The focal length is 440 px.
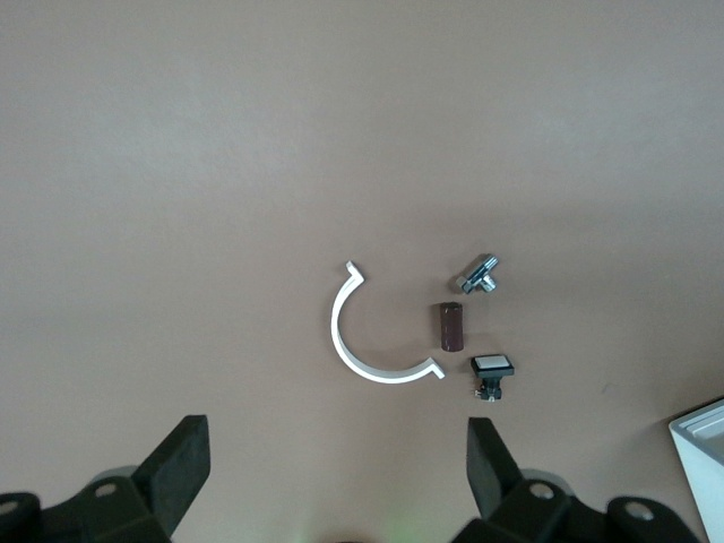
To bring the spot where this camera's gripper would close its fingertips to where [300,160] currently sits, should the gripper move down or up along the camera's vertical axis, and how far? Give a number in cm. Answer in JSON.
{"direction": "up", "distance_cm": 20.6}

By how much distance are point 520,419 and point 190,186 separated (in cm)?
55.3

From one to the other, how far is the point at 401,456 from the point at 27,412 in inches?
20.75

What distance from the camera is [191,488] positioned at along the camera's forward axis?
0.443 feet

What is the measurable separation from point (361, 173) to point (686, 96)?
41.5 centimetres

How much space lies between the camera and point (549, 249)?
0.578 m

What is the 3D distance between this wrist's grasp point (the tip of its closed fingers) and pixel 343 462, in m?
0.518

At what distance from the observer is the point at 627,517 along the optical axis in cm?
9.3

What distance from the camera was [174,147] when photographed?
53.1 centimetres

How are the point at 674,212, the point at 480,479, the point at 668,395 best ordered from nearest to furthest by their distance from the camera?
the point at 480,479 < the point at 674,212 < the point at 668,395

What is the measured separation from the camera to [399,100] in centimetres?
52.9

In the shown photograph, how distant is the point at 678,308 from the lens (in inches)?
23.81

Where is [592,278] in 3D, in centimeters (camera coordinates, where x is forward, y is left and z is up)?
(58.9, -30.6, -0.3)

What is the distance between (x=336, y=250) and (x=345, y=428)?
0.843 feet

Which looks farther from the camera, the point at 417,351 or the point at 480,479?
the point at 417,351

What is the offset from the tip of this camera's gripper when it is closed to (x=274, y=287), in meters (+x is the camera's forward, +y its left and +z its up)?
(0.411, 0.109, 0.047)

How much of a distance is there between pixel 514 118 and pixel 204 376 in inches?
20.77

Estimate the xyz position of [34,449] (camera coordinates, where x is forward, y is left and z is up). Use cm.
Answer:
(61.6, 46.9, -24.5)

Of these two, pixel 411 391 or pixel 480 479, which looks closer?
pixel 480 479

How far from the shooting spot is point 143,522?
0.306 feet

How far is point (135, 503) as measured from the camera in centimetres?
10.6

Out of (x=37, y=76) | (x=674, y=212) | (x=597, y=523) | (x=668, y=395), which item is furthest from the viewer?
(x=668, y=395)

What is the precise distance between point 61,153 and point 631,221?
0.726m

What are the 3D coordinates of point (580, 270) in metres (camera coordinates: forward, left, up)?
(0.586, -0.289, 0.007)

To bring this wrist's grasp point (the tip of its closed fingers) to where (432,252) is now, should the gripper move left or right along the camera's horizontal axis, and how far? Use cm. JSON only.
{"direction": "right", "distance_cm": 9.8}

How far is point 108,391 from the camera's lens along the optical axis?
60.1 centimetres

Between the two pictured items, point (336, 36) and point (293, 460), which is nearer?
point (336, 36)
